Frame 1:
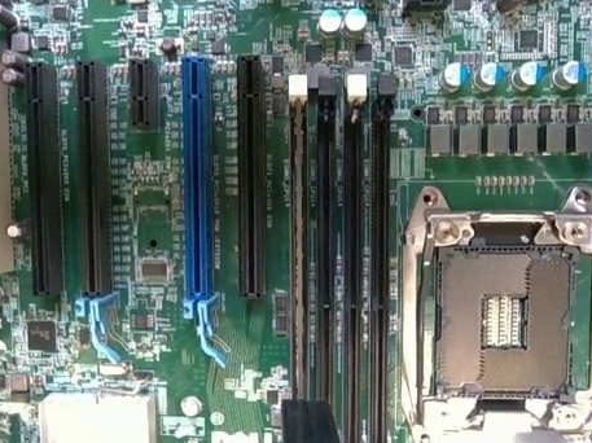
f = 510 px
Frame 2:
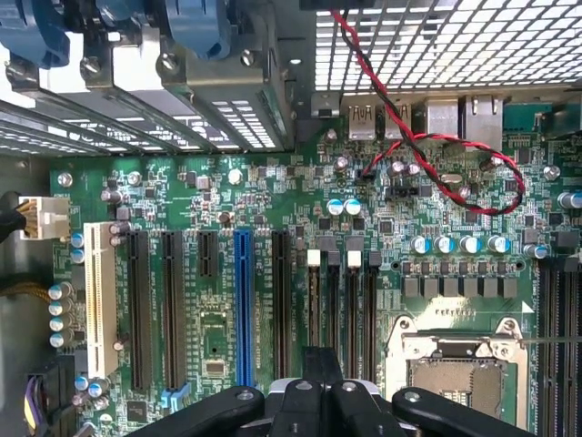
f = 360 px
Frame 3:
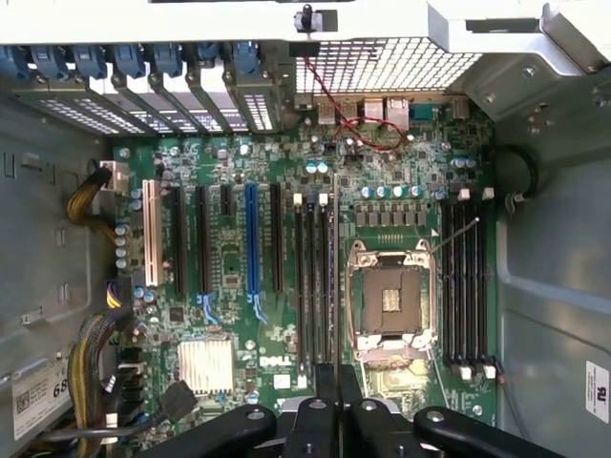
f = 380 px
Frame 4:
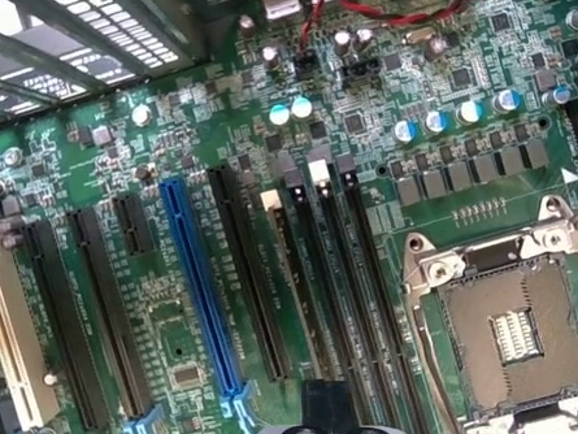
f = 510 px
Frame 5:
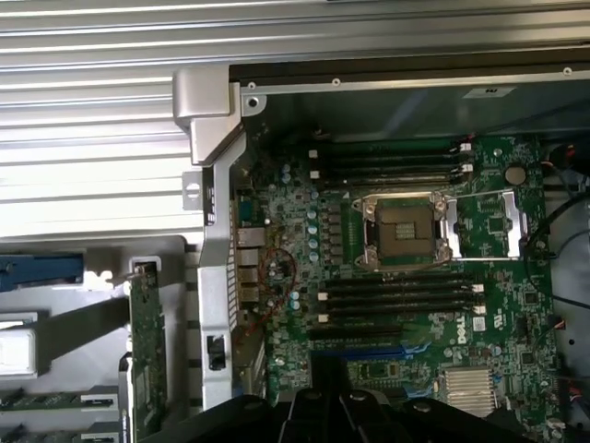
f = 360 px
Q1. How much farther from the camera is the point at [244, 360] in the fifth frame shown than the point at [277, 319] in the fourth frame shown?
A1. 43mm

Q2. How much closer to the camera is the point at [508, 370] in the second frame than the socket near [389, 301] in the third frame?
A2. 127mm

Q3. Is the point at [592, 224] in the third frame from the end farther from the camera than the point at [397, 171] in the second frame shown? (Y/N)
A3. Y

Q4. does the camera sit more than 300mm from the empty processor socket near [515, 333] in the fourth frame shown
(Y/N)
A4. N

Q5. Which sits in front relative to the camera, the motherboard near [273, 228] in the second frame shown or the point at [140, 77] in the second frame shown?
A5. The point at [140, 77] in the second frame shown

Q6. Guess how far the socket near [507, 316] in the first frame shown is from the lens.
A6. 199mm

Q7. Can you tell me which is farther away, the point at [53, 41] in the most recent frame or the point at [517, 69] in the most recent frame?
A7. The point at [53, 41] in the most recent frame

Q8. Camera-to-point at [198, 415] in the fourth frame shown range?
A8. 219mm

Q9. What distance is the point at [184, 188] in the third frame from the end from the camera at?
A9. 317mm

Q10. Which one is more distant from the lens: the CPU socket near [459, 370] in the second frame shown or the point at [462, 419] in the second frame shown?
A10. The CPU socket near [459, 370] in the second frame shown

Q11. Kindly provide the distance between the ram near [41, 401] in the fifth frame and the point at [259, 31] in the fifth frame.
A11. 436mm

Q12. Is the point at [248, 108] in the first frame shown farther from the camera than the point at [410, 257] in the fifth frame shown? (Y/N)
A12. N

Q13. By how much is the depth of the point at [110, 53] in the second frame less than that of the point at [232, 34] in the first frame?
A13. 104mm

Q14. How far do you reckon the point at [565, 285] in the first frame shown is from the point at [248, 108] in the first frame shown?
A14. 137mm

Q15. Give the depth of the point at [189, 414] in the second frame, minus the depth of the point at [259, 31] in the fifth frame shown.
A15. -305mm

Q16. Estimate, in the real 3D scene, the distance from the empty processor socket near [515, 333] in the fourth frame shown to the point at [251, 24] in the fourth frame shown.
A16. 162mm

